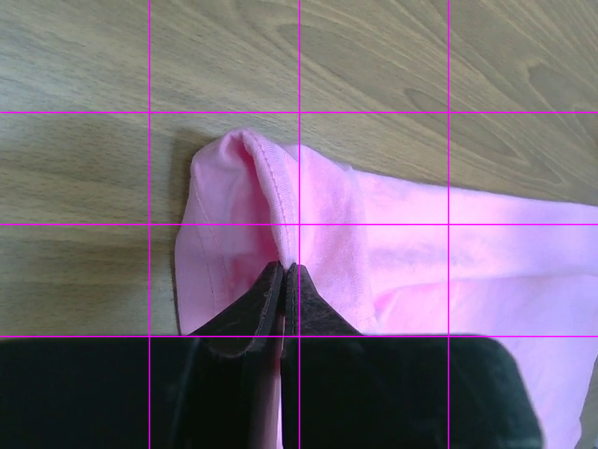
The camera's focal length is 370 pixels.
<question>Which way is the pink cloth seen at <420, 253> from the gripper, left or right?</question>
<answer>right</answer>
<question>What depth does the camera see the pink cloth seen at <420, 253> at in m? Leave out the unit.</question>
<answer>0.245</answer>
